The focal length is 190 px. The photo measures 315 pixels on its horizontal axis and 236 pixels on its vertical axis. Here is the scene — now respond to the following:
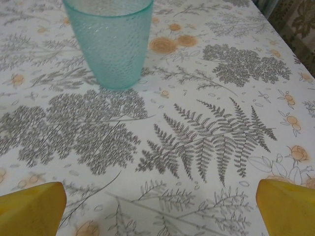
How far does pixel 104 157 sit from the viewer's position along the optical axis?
183mm

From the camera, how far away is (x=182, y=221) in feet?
0.521

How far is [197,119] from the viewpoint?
21.8cm

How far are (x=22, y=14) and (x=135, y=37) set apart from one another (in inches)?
9.90

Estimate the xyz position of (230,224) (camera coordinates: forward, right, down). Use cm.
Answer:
(16.1, 6.1, 9.0)

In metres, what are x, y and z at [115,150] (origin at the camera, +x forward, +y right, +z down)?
(0.188, -0.043, 0.032)

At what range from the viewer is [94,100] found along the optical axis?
0.219 metres

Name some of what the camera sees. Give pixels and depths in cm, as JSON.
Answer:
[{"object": "teal cup", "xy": [109, 40], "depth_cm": 16.1}]

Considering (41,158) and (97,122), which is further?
(97,122)

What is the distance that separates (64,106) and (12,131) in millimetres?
54

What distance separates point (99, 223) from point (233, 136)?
0.508ft

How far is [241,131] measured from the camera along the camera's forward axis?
0.705ft

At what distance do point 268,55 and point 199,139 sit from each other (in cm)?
20.0

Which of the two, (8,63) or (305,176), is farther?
(8,63)

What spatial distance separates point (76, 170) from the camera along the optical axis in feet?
0.570

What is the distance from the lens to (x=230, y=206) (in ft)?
0.555

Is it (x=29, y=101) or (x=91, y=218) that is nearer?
(x=91, y=218)

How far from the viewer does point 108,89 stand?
230 mm
